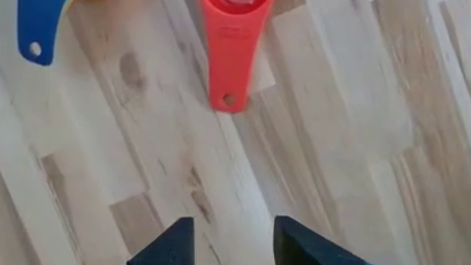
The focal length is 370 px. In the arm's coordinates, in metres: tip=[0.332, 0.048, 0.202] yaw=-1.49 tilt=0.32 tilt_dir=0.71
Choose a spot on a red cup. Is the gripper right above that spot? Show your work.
Red cup: pixel (233, 12)
Where the gripper would land: (265, 165)
Error right in the image: about -0.025 m
Error up in the image: about 0.118 m
Image right, in the arm's axes = (cos(yaw), sin(yaw)) = (cos(-1.49), sin(-1.49)) = (0.081, -0.997)
Image up, in the arm's axes = (-sin(yaw), cos(yaw)) = (0.997, 0.081)
Move = error right * image right + error up * image up = -0.025 * (0.081, -0.997) + 0.118 * (0.997, 0.081) = (0.116, 0.034) m
Target = tip + move = (0.332, 0.048) + (0.116, 0.034) = (0.448, 0.082) m
Length of the move = sqrt(0.116^2 + 0.034^2) = 0.121 m
Lined up (within 0.02 m)? 0.121 >= 0.02, so no
